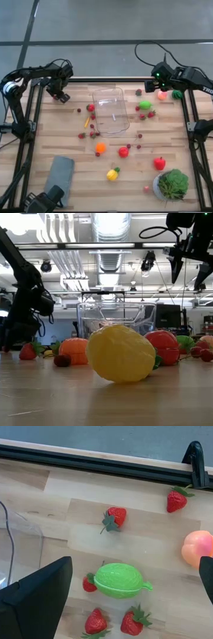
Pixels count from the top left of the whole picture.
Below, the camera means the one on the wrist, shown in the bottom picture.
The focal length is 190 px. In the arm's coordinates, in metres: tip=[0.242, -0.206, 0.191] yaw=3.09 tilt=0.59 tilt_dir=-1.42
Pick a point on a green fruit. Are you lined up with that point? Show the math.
Green fruit: pixel (118, 581)
Where the gripper would land: (147, 570)
Gap right in the picture: about -0.038 m
Gap up in the picture: about -0.015 m
Picture right, in the arm's axes = (cos(yaw), sin(yaw)) = (cos(3.09), sin(3.09)) = (-0.999, 0.052)
Picture up, in the arm's axes = (-sin(yaw), cos(yaw)) = (-0.052, -0.999)
Move = gap right * picture right + gap up * picture up = -0.038 * (-0.999, 0.052) + (-0.015) * (-0.052, -0.999) = (0.039, 0.013) m
Target = tip + move = (0.242, -0.206) + (0.039, 0.013) = (0.281, -0.193) m
Distance to move = sqrt(0.039^2 + 0.013^2) = 0.041 m
Lined up (within 0.02 m)? 0.041 >= 0.02, so no
